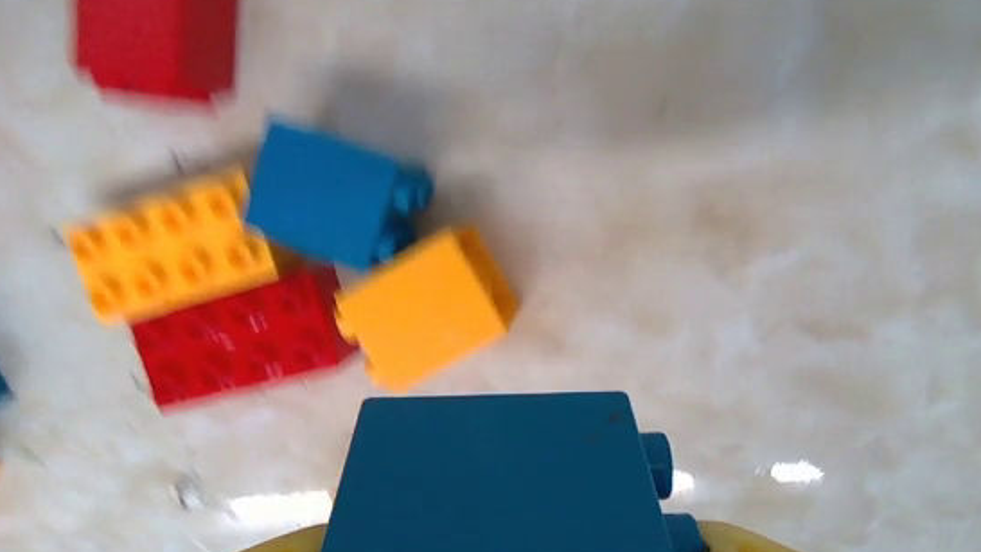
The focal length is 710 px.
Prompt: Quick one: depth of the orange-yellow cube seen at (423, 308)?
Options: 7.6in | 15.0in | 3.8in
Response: 7.6in

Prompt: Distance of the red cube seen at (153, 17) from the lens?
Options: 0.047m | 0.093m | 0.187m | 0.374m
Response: 0.187m

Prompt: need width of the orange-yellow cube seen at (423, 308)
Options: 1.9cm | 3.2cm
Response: 3.2cm

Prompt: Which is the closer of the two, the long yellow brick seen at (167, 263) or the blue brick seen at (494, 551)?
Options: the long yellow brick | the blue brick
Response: the blue brick

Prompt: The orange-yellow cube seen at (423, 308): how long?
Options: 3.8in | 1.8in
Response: 1.8in

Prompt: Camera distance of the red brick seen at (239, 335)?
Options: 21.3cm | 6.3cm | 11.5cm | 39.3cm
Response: 21.3cm

